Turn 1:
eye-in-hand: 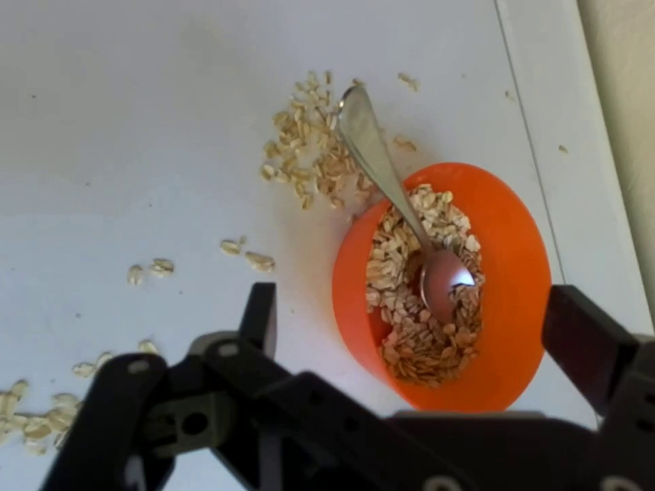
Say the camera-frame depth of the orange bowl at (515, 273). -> 27.6 centimeters.
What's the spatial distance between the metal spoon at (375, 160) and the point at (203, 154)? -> 8.2 centimeters.
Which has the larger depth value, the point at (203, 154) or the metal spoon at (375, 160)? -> The point at (203, 154).
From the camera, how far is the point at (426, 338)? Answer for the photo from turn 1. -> 27.7 centimeters.
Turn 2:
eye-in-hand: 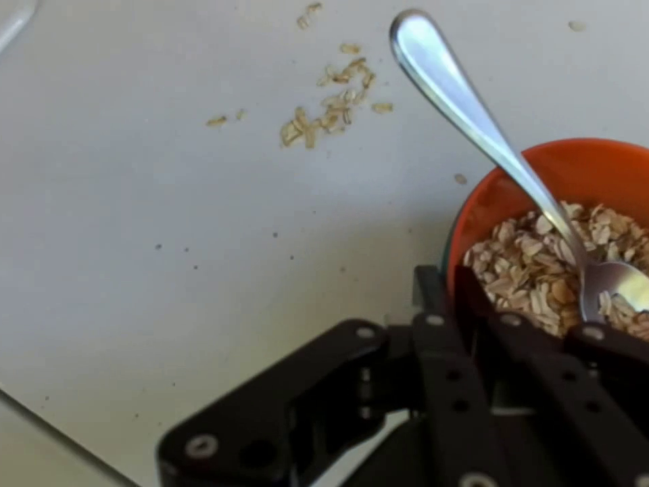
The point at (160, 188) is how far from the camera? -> 25.4 centimeters.
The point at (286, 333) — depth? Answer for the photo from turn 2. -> 22.5 centimeters.
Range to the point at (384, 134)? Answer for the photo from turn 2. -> 25.0 centimeters.
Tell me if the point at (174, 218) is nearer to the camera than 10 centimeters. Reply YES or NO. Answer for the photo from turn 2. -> NO.
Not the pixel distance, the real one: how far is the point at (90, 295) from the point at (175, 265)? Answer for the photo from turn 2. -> 4.2 centimeters.
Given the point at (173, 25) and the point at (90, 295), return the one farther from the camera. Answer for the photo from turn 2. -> The point at (173, 25).
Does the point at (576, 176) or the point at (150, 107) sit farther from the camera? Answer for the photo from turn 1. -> The point at (576, 176).
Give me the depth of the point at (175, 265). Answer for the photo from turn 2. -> 24.1 centimeters.
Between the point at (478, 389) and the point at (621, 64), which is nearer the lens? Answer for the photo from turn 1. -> The point at (478, 389).
